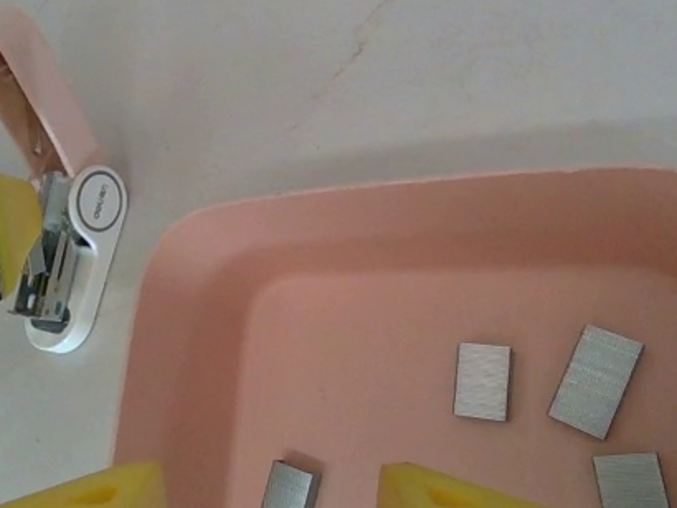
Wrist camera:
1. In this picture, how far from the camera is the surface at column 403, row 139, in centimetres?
19.3 centimetres
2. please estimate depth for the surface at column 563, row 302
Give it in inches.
6.3 inches
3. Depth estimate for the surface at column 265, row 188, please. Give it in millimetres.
207 millimetres
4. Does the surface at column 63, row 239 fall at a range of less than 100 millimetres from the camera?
nope
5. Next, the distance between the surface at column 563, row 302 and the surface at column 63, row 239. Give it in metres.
0.155 metres
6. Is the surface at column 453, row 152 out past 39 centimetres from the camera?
nope
